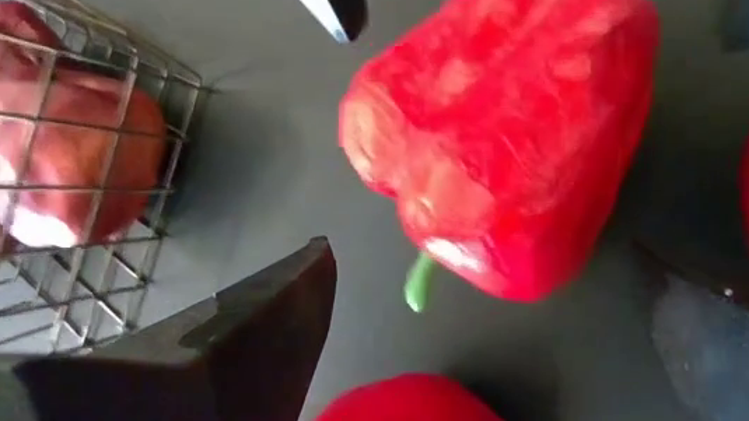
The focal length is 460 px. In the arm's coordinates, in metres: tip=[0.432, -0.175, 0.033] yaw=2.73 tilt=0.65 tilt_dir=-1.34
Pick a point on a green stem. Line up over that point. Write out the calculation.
Green stem: at (419, 281)
Spot straight below the gripper: (485, 258)
Offset right in the image ≈ -0.034 m
Offset up in the image ≈ -0.008 m
Image right, in the arm's axes = (cos(yaw), sin(yaw)) = (cos(2.73), sin(2.73)) = (-0.916, 0.400)
Image up, in the arm's axes = (-sin(yaw), cos(yaw)) = (-0.400, -0.916)
Move = offset right × image right + offset up × image up = -0.034 × (-0.916, 0.400) + (-0.008) × (-0.400, -0.916) = (0.034, -0.006) m
Goal = tip + move = (0.432, -0.175) + (0.034, -0.006) = (0.466, -0.181) m
Distance to move = √(0.034² + (-0.006)²) = 0.035 m
Lined up to begin with (within 0.02 m)? 0.035 ≥ 0.02, so no
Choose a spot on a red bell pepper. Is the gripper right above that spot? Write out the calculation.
Red bell pepper: at (493, 111)
Spot straight below the gripper: (485, 258)
Offset right in the image ≈ 0.014 m
Offset up in the image ≈ 0.026 m
Image right, in the arm's axes = (cos(yaw), sin(yaw)) = (cos(2.73), sin(2.73)) = (-0.916, 0.400)
Image up, in the arm's axes = (-sin(yaw), cos(yaw)) = (-0.400, -0.916)
Move = offset right × image right + offset up × image up = 0.014 × (-0.916, 0.400) + 0.026 × (-0.400, -0.916) = (-0.023, -0.018) m
Goal = tip + move = (0.432, -0.175) + (-0.023, -0.018) = (0.409, -0.193) m
Distance to move = √((-0.023)² + (-0.018)²) = 0.029 m
Lined up (within 0.02 m)? 0.029 ≥ 0.02, so no
